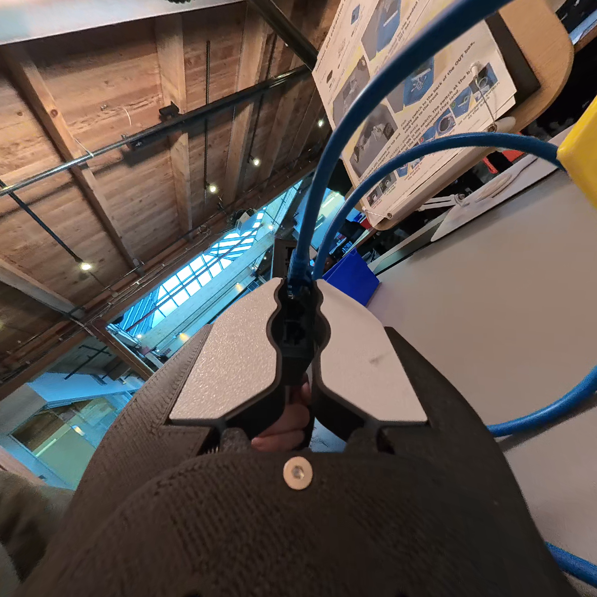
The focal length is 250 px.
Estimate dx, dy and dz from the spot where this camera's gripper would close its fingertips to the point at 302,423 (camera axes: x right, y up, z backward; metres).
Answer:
(0.003, -0.109, -0.058)

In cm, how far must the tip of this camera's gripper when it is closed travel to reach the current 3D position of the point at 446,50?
43.9

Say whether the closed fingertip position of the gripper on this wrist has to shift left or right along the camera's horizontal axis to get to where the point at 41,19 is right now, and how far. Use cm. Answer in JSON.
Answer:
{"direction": "left", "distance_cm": 108.2}

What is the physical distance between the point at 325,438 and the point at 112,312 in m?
5.792

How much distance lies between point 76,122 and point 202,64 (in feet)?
5.216

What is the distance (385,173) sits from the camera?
125 mm

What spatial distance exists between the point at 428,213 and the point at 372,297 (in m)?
1.619

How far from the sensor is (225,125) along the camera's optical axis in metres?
4.074

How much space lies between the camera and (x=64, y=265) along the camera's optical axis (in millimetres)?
3677

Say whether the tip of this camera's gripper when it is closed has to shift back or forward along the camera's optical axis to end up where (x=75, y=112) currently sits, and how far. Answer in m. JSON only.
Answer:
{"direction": "forward", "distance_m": 2.216}

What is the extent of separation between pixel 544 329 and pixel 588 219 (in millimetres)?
136

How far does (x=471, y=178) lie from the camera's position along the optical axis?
1.495 m

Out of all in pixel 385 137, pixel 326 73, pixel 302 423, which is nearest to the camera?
pixel 302 423

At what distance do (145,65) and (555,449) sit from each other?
12.431ft

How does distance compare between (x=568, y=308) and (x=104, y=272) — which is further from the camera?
(x=104, y=272)

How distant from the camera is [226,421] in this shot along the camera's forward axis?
63 millimetres

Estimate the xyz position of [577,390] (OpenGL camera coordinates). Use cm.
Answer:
(13.9, -4.6, -12.5)

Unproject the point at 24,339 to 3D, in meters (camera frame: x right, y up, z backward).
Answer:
(-4.523, -0.670, -4.133)

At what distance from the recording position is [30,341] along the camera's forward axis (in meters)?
4.104

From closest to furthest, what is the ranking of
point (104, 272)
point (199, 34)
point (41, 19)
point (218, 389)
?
1. point (218, 389)
2. point (41, 19)
3. point (199, 34)
4. point (104, 272)

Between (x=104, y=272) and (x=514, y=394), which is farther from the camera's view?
(x=104, y=272)

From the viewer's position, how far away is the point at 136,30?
88.60 inches

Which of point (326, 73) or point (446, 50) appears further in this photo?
point (326, 73)

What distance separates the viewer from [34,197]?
265.3cm

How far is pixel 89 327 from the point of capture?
179.29 inches

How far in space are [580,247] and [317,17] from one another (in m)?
5.207

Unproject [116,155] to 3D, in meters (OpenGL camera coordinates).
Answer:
(-2.188, 1.716, -3.015)
